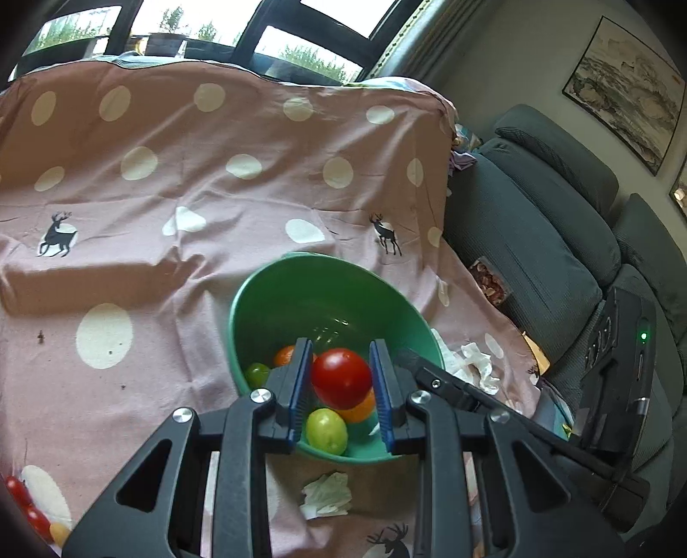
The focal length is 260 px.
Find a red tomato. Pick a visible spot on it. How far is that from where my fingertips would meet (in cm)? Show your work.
Where the fingertips would meet: at (343, 349), depth ≈ 13.1 cm
Red tomato: at (341, 378), depth ≈ 10.4 cm
Forward = object depth − fingertip depth = 10.4 − 13.1 = -2.7 cm
Right of the fingertips ≈ -0.1 cm
Down from the fingertips ≈ 0.5 cm
Distance = √(forward² + right² + down²) = √((-2.7)² + (-0.1)² + 0.5²) = 2.7 cm
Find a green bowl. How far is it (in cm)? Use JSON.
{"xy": [256, 282], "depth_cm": 21.6}
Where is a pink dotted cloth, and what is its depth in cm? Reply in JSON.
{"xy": [172, 194], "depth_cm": 32.2}
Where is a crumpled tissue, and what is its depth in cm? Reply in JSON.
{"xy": [326, 492], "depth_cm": 16.0}
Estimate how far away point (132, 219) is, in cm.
26.0
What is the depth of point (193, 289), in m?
0.22
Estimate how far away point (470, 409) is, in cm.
8.8
